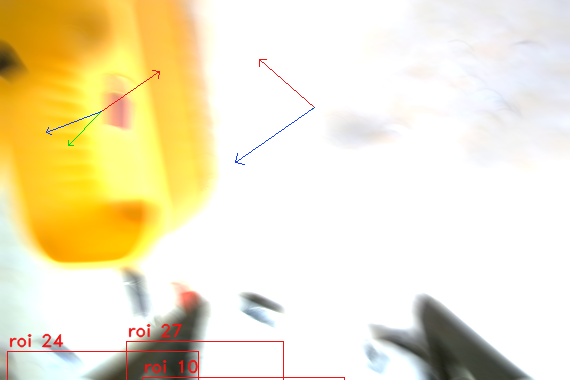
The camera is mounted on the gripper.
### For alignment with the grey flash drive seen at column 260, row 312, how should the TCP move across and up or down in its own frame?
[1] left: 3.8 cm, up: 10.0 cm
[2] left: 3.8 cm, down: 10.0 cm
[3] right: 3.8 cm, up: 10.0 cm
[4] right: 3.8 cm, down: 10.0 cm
[2]

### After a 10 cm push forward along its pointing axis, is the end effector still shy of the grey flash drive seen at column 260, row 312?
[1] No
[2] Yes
[1]

